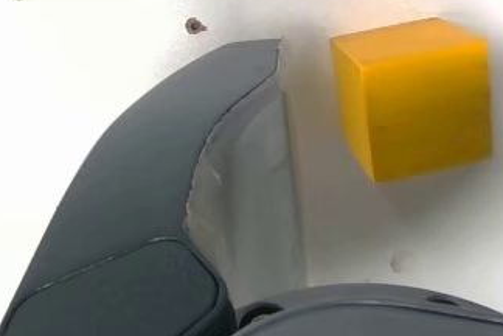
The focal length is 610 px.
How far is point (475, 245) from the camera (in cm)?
25.1
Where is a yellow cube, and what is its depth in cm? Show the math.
Pixel: (413, 97)
Opposite edges: (341, 114), (490, 84)
Size in the image = sqrt((490 - 341)^2 + (114 - 84)^2) = 152 px
True size ≈ 5.0 cm
Depth = focal length * true size / size in the image = 610 * 5.0 / 152 = 20.1 cm
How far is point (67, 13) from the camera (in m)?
0.200
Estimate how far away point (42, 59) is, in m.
0.203
